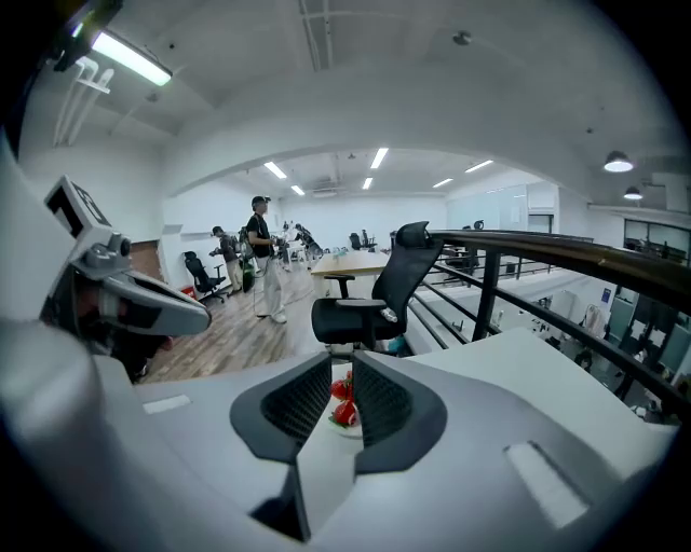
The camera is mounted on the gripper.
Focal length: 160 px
1. Checking: how far is the spot at pixel (388, 202) from my camera right now?
A) 5.25 meters B) 2.58 meters
A
2. The spot at pixel (240, 318): more than 1 meter from the lens or not?
A) No B) Yes
B
3. camera to the spot at pixel (211, 283) longer than camera to the spot at pixel (282, 349)?
A) Yes B) No
A
4. depth of the spot at pixel (224, 303)
A) 2.75 meters B) 5.56 meters
A
5. If you measured straight from the spot at pixel (429, 363) to the spot at pixel (436, 325) with a ruler, what would you get?
A) 0.95 meters B) 1.92 meters
B
6. Estimate the distance from the camera to the spot at pixel (429, 363).
A) 0.17 meters B) 0.30 meters
B
